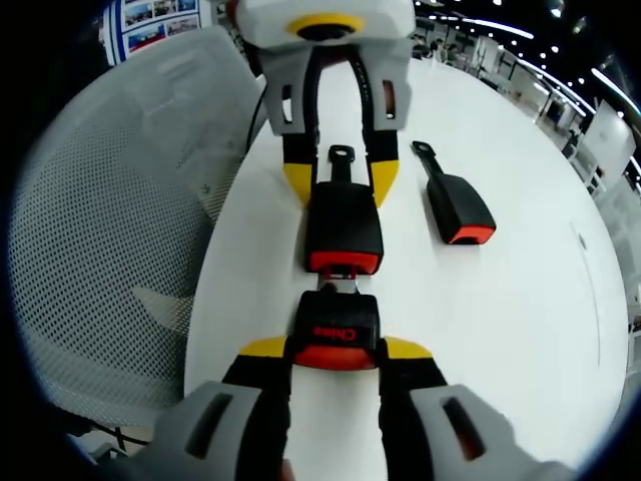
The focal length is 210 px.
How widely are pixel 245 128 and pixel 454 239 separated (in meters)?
0.291

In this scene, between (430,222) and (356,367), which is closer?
(356,367)

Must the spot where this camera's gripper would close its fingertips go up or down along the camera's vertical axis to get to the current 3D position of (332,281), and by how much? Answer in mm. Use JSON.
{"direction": "up", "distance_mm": 38}

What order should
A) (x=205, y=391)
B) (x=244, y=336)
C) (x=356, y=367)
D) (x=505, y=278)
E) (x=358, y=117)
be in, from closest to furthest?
(x=205, y=391) < (x=356, y=367) < (x=244, y=336) < (x=505, y=278) < (x=358, y=117)

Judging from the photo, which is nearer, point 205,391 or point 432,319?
point 205,391

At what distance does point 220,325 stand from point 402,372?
12.2cm

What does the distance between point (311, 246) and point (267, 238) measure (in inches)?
2.15

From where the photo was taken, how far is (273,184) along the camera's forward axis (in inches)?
7.75

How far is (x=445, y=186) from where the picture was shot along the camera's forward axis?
0.167 metres

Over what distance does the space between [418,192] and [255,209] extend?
0.159 meters

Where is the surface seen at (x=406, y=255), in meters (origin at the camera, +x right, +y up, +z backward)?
(0.064, -0.007, -0.163)

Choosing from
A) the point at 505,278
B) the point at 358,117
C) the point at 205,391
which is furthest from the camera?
the point at 358,117

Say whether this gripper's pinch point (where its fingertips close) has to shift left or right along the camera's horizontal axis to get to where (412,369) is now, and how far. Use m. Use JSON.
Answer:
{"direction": "right", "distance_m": 0.031}

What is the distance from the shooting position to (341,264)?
13.8 centimetres

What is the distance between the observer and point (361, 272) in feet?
0.478

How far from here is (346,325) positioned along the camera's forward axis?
0.113 meters

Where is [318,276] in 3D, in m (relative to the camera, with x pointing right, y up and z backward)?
(-0.006, -0.021, -0.150)

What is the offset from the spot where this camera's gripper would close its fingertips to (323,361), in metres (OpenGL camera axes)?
(-0.006, -0.002, 0.020)

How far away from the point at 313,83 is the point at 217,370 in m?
0.203

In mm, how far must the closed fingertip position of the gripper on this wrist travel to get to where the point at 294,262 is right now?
65

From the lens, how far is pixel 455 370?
4.58 inches

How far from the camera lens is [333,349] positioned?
0.348 feet

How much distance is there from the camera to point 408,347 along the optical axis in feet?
0.299

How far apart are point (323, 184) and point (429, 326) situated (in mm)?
136

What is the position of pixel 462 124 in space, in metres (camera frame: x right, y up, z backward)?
(0.270, 0.243, -0.310)

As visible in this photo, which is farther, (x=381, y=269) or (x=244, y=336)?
(x=381, y=269)

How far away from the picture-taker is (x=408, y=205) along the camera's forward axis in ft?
0.620
